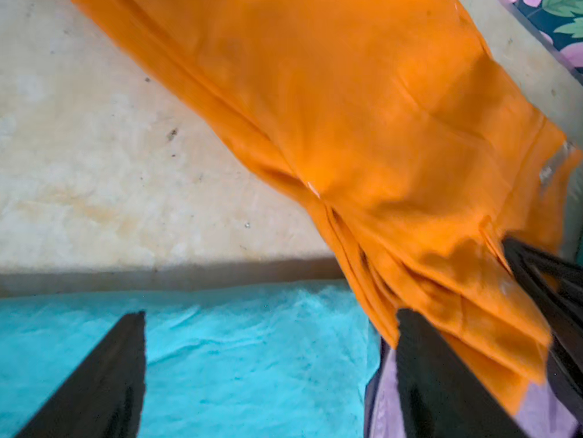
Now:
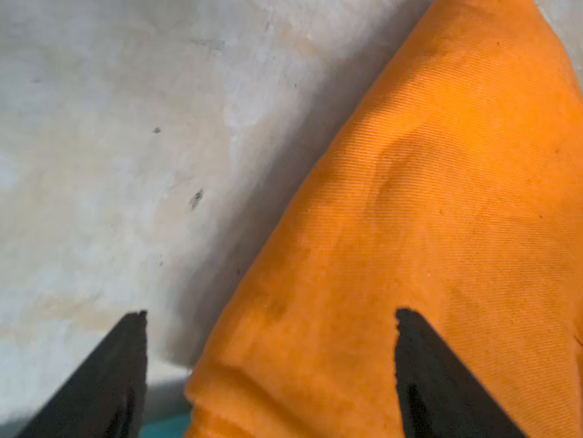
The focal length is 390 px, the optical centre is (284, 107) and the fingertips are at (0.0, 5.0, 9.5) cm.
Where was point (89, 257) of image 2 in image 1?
[89, 162]
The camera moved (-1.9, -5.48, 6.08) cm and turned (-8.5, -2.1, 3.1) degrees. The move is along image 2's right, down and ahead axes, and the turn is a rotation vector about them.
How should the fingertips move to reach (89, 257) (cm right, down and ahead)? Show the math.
In image 1: (89, 162)
Lens distortion: small
Without the rotation = (89, 162) rotated by (8.5, 2.1, -3.1) degrees = (110, 113)
Parallax in y = 113 - 257 = -144 px
Pixels from centre = 113 - 107 = 6 px
Depth = (focal length * move down - pixels from centre * move ahead) / parallax = (390 * (-5.48) - 6 * 6.08) / (-144) = (-2137.2 - 36.48) / (-144) = -2173.68 / (-144) = 15.1 cm
Right of the camera: about -7.5 cm
Down from the camera: about 5.4 cm
Offset = (right, down, depth) - fingertips = (-7.5, 5.4, 15.1) - (0.0, 5.0, 9.5) = (-7.5, 0.4, 5.6) cm
Is that point where the fingertips would close? no
